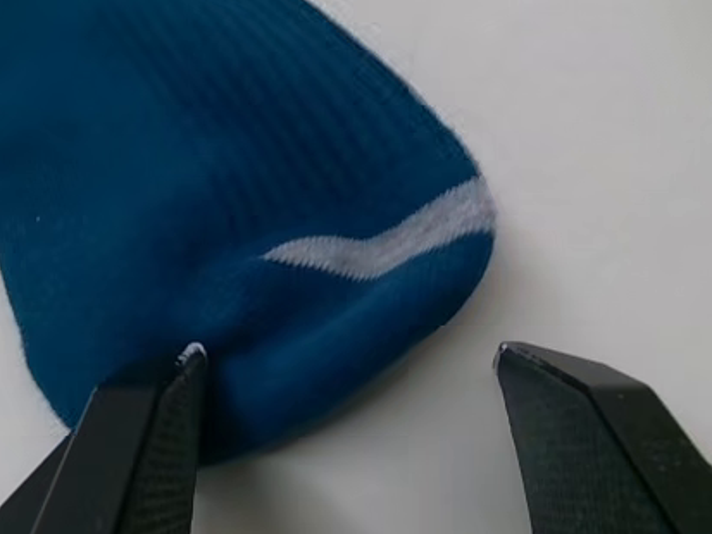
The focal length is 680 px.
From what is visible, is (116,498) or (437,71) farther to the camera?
(437,71)

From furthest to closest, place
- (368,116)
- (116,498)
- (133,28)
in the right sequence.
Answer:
(133,28)
(368,116)
(116,498)

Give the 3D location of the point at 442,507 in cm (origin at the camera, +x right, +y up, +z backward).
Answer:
(1.2, -3.3, -9.3)

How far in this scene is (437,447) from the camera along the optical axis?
96 mm

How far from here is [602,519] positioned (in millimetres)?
73

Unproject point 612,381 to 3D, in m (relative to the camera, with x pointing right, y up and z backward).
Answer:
(0.031, -0.014, -0.084)

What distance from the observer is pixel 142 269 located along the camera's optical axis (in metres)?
0.106

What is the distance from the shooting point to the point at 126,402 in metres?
0.075

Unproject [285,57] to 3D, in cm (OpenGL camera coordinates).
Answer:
(-1.3, 3.8, -12.5)

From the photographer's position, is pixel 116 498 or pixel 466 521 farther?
pixel 466 521

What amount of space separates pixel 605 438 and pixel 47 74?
0.127 metres

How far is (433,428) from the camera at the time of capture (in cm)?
9.7

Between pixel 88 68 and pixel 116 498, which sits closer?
pixel 116 498

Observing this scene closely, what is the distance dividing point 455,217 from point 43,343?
69 mm

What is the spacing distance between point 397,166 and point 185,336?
1.74 inches

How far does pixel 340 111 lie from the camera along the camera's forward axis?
11.7cm

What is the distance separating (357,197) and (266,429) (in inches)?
1.57

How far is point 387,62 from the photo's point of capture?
0.402ft

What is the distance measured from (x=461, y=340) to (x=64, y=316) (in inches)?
2.50

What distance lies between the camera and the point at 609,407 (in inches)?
3.01

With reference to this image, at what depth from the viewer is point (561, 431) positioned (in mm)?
87

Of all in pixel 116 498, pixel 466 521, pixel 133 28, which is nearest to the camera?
pixel 116 498
